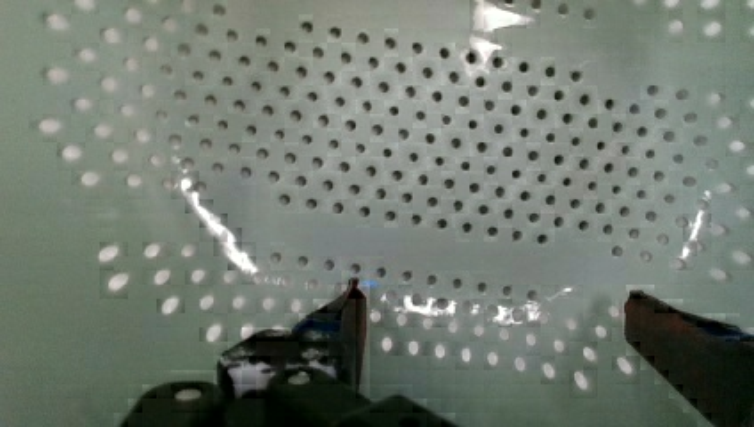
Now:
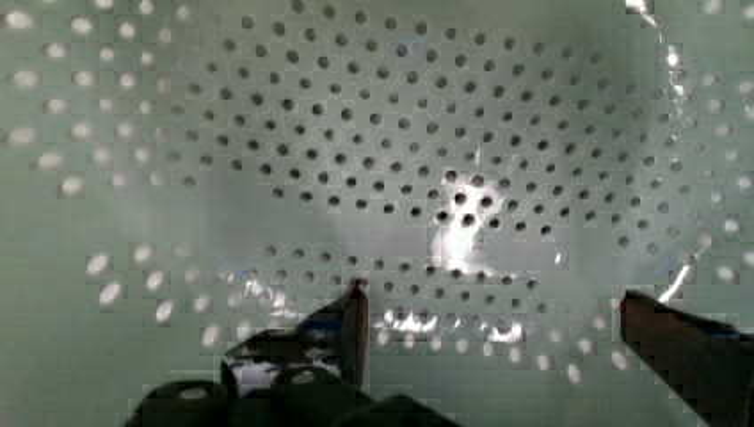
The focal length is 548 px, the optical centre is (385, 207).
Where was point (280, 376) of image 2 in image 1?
on the gripper
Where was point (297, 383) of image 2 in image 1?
on the gripper
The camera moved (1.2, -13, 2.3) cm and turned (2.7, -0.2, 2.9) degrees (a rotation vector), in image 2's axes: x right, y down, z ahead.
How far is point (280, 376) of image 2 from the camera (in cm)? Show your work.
Same point in image 1: it moves with the camera, so can't triangulate
Depth by eye ≈ 10.5 cm
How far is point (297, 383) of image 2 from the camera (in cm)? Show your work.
Same point in image 1: it moves with the camera, so can't triangulate
Depth by eye ≈ 10.1 cm
